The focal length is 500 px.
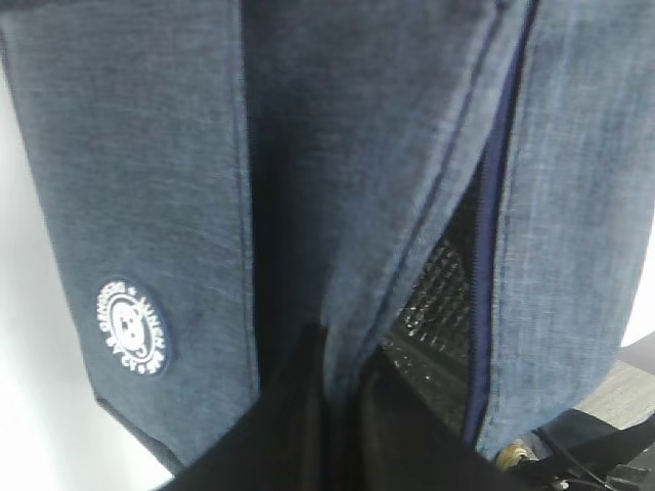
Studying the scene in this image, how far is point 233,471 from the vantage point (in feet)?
0.21

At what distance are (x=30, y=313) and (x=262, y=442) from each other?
8.28 inches

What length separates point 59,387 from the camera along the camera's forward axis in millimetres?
252

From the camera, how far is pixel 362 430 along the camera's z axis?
7.8 centimetres

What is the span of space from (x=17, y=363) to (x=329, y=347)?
0.676 feet

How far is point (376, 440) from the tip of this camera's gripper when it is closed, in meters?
0.05

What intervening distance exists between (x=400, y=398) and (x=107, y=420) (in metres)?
0.23

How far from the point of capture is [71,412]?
0.844 ft

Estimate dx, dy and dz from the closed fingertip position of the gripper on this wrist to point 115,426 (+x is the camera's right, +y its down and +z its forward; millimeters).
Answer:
(-116, 70, 151)

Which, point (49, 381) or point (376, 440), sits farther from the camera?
point (49, 381)

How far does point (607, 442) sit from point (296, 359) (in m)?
0.58

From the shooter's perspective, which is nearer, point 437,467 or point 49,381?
point 437,467

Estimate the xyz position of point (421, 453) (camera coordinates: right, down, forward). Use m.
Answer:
(0.013, 0.031, 0.069)

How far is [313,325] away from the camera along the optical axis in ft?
0.37

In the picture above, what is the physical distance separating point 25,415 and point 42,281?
2.66 inches

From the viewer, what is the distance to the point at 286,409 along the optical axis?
81mm

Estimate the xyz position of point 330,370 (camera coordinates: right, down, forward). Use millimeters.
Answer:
(1, 27, 97)

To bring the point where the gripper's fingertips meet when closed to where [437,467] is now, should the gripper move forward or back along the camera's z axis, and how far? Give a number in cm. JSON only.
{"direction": "back", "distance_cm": 5.4}

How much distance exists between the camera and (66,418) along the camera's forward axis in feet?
0.84

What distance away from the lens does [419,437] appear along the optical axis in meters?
0.07

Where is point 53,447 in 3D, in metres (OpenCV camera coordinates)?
(-0.138, 0.110, 0.256)

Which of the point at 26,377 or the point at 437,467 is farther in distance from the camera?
the point at 26,377

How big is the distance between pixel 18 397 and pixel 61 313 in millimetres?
44

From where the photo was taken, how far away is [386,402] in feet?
0.27
